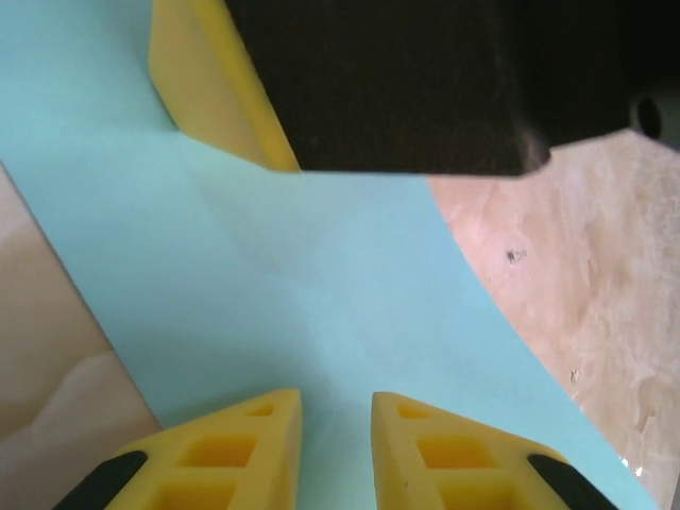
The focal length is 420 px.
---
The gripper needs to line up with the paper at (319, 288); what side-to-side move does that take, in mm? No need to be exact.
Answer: 4 mm to the left
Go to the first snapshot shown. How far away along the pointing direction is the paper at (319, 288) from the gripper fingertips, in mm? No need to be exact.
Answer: 24 mm
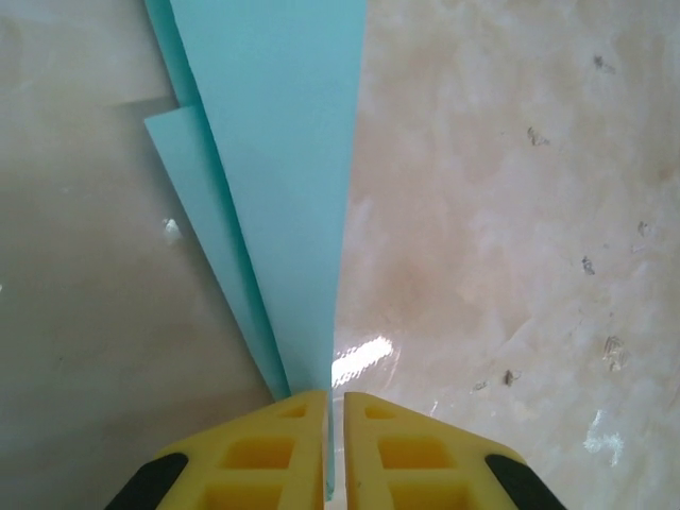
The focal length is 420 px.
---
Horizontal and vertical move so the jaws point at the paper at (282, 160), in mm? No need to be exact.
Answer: 12 mm to the left; 52 mm up
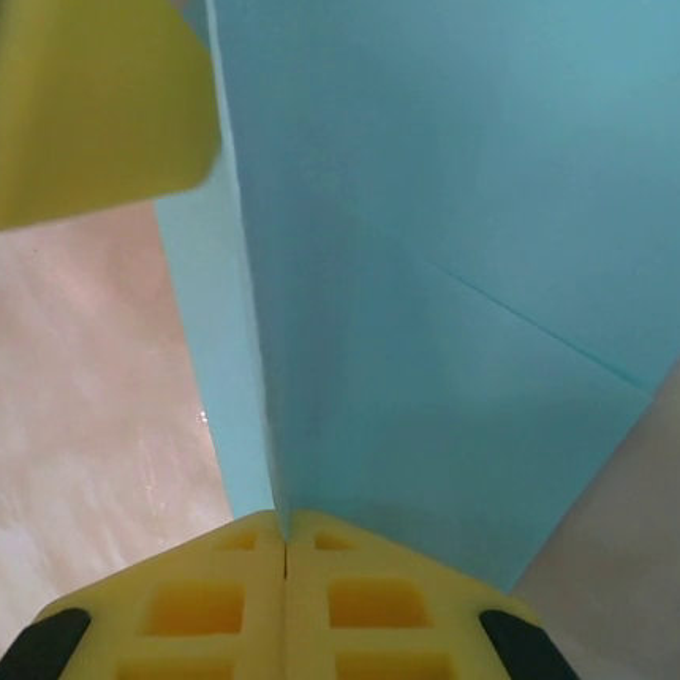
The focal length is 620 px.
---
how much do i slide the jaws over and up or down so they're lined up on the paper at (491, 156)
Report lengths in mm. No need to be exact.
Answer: 29 mm to the right; 53 mm up
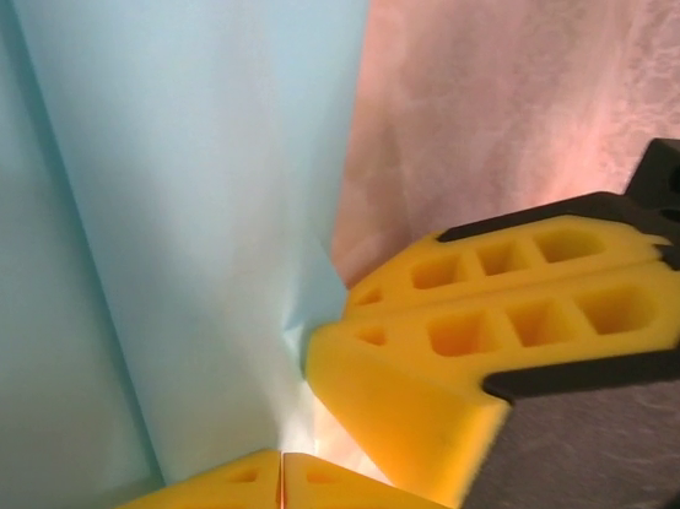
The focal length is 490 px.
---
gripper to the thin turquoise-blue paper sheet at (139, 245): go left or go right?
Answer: Left
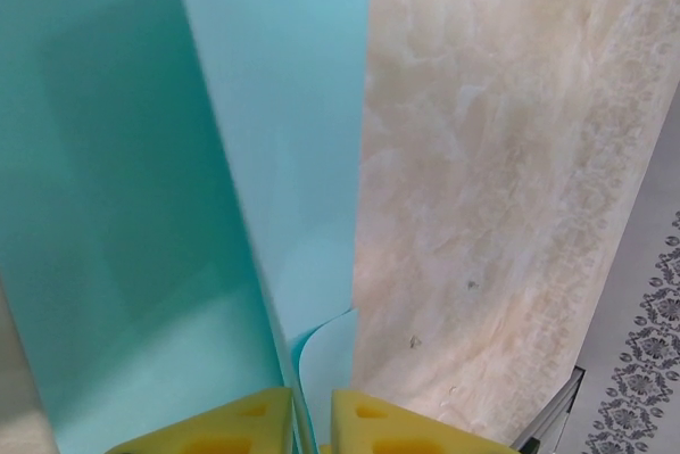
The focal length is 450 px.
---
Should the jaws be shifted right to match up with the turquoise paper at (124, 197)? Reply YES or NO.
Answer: NO
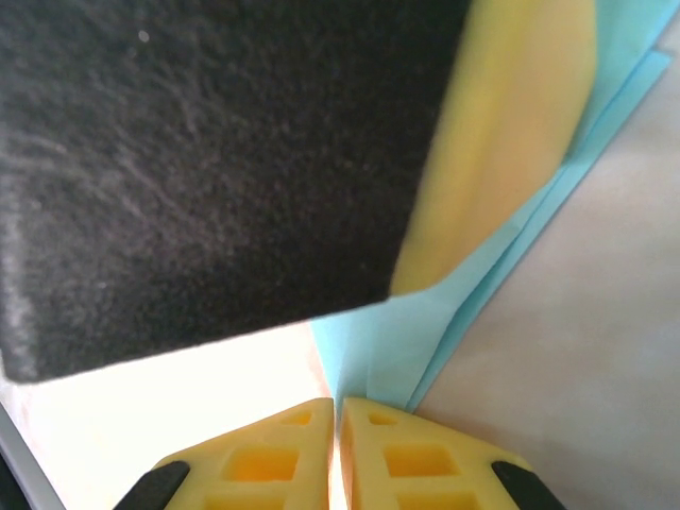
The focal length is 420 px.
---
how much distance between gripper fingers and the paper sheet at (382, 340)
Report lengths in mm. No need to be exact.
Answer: 21 mm
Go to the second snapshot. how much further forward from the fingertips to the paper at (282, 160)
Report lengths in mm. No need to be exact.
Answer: 18 mm
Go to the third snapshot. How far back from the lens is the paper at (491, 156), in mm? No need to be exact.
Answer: 90 mm
